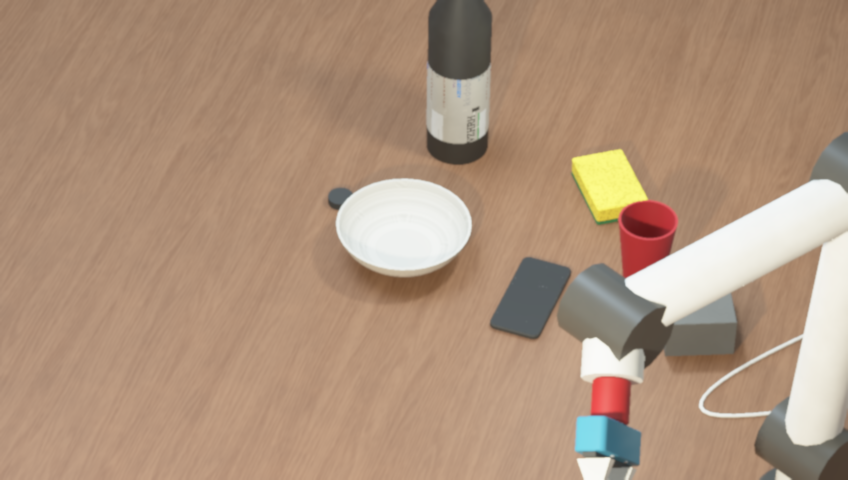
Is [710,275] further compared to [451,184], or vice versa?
[451,184]

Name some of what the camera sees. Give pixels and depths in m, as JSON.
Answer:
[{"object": "bowl", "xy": [403, 227], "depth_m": 4.007}, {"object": "cup", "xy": [645, 235], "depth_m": 3.933}]

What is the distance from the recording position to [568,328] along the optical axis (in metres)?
3.30

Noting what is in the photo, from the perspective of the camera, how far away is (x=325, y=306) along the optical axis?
389.7cm

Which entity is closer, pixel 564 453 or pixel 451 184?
pixel 564 453

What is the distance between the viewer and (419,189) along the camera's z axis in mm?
4014

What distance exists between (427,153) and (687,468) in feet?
2.26

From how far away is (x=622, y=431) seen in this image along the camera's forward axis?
128.24 inches

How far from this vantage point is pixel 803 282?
394.2 cm

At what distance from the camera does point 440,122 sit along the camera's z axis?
13.347 ft

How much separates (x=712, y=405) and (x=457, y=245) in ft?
1.41

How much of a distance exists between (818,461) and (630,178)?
0.69 m

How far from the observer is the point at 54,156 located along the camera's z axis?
13.502 ft

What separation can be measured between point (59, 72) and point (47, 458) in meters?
0.77

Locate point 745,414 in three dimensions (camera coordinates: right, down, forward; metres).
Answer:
(0.414, 0.225, 3.752)

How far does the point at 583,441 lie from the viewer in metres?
3.23

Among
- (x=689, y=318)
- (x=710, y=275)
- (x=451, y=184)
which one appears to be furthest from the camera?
(x=451, y=184)

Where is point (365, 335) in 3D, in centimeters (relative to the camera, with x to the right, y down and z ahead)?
(-7.8, 12.7, 385.7)
